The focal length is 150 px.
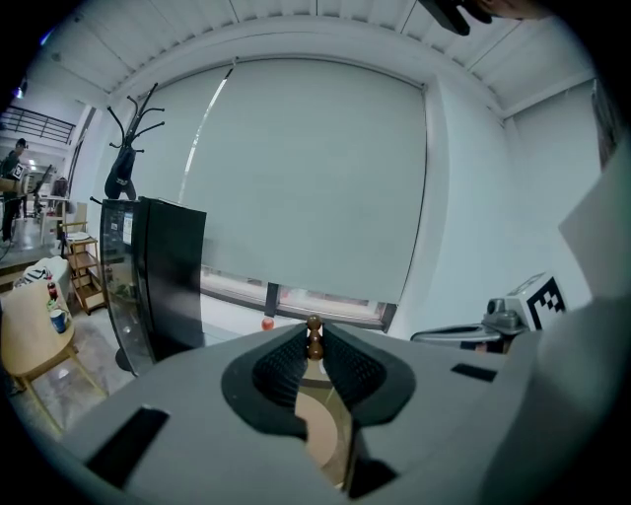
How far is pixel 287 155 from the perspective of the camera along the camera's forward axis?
33.13 inches

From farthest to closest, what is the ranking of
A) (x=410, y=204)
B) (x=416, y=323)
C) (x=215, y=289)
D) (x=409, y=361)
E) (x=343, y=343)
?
1. (x=215, y=289)
2. (x=410, y=204)
3. (x=416, y=323)
4. (x=343, y=343)
5. (x=409, y=361)

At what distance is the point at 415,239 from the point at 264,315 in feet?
3.960

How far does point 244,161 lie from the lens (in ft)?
2.758

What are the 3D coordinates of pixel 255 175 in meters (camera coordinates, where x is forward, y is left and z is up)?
(0.855, 0.380, 0.500)

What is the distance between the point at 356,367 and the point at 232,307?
1.192 metres

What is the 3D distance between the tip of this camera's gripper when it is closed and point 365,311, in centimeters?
125.5

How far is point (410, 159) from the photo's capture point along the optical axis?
33.40 inches

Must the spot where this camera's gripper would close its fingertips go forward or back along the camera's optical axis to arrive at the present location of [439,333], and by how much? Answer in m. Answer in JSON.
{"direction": "forward", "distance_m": 0.026}

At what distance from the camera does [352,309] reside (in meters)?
1.197

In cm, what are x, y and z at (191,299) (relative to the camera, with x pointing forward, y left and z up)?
(65.3, 66.8, -25.2)

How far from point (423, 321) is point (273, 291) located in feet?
3.295

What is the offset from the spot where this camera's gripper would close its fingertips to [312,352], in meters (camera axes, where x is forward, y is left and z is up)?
(-0.012, 0.010, -0.020)

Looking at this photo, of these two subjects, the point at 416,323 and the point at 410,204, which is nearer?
the point at 416,323

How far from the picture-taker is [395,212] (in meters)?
0.895

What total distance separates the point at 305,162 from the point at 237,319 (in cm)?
112.0

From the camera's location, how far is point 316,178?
863 millimetres

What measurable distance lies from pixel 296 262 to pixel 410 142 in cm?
119.7

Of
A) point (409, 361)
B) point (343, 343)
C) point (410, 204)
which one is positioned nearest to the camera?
point (409, 361)

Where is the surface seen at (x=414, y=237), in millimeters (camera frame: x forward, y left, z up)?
(917, -687, 110)

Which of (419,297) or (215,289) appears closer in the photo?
(419,297)

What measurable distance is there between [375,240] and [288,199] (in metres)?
0.602

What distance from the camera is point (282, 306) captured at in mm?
1110

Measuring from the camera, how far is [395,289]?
95.6 cm

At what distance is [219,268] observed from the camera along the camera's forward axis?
921 mm

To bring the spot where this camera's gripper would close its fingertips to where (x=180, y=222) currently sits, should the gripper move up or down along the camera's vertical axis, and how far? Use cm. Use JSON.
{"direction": "up", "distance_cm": 18.6}
